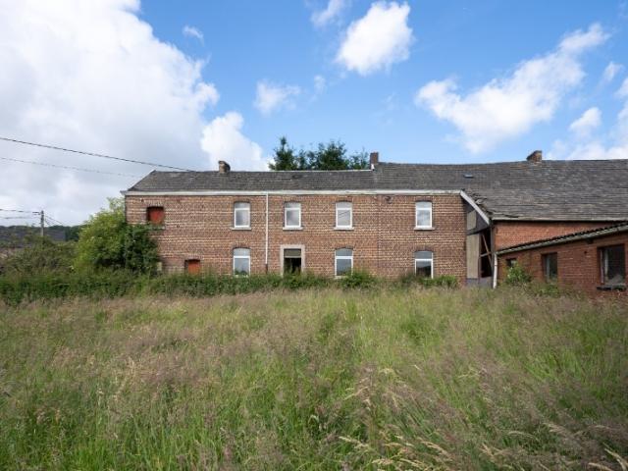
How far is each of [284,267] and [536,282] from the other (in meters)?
13.4

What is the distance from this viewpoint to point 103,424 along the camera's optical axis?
2.64 metres

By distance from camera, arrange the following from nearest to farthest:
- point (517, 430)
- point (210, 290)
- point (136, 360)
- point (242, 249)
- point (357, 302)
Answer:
1. point (517, 430)
2. point (136, 360)
3. point (357, 302)
4. point (210, 290)
5. point (242, 249)

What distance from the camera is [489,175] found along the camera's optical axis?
71.4ft

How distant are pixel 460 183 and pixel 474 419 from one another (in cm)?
2053

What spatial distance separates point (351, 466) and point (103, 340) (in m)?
4.52

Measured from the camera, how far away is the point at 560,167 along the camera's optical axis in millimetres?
21266

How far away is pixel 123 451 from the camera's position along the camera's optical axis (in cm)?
235

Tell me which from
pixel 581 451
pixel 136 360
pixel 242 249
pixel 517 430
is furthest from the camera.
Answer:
pixel 242 249

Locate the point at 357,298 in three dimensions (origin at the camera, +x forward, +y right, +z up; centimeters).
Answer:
(948, 114, -165)

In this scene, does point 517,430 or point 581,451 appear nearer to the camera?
point 581,451

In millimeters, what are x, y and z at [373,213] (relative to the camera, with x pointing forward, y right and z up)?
(20875, 3415, 1270)

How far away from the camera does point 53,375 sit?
3447 millimetres

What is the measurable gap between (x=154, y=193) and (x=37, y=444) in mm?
20605

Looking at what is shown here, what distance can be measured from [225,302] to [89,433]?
25.4ft

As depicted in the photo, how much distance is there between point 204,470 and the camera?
2.08 metres

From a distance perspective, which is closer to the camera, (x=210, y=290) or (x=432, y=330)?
(x=432, y=330)

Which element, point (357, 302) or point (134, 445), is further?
point (357, 302)

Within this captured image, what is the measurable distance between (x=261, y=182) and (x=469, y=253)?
41.4 ft

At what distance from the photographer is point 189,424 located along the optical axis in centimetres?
258

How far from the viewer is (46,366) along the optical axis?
373 centimetres

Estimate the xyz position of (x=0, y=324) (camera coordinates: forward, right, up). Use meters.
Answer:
(6.37, -5.50, -1.56)

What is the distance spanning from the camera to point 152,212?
21625 millimetres
